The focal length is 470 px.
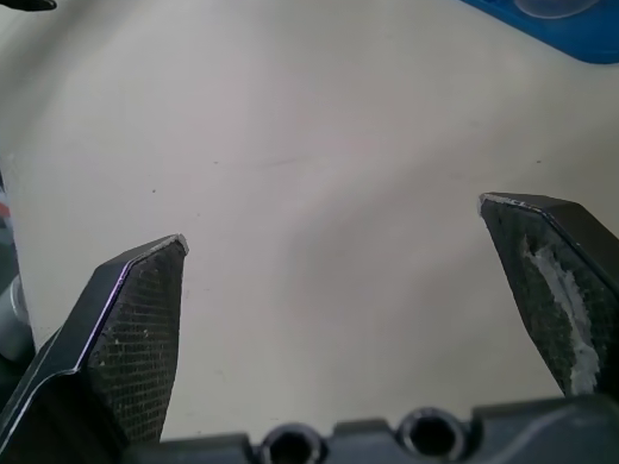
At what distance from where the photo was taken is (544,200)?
0.084 meters

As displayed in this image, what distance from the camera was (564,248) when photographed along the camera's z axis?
72 millimetres

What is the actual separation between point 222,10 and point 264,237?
132mm

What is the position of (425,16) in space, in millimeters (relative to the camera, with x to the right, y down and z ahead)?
(46, -86, 184)

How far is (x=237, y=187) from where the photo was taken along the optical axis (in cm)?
17.9

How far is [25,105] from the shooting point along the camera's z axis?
0.252m

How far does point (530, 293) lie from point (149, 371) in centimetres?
6.7

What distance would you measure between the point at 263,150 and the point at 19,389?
5.32 inches

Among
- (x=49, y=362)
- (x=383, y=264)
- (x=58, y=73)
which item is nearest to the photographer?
(x=49, y=362)

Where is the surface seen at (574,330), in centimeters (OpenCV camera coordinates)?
(4.0, 1.5, 7.2)

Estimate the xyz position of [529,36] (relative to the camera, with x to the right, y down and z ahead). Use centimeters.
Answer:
(7.7, -6.9, 16.3)

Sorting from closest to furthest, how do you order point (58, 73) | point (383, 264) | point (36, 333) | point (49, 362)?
1. point (49, 362)
2. point (383, 264)
3. point (36, 333)
4. point (58, 73)

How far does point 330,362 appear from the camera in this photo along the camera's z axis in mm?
131

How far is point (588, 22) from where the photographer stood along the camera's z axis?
0.475 feet

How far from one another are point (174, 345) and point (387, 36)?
0.150 metres

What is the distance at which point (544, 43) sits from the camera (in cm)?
15.6

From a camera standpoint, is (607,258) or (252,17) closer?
(607,258)

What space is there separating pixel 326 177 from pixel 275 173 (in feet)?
0.071

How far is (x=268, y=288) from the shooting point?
151mm

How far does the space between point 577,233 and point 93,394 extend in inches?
2.86

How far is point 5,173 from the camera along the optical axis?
0.768 ft

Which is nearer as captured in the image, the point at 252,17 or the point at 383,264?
the point at 383,264

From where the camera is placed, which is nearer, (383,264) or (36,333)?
(383,264)
